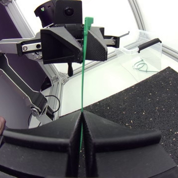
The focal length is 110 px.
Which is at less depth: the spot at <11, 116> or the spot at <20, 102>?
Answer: spot at <11, 116>
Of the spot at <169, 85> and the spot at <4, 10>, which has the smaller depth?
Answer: spot at <169, 85>
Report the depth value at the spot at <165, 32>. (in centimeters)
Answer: 47.0
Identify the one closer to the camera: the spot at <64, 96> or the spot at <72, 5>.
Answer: spot at <72, 5>
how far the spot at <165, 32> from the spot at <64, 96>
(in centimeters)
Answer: 71.7
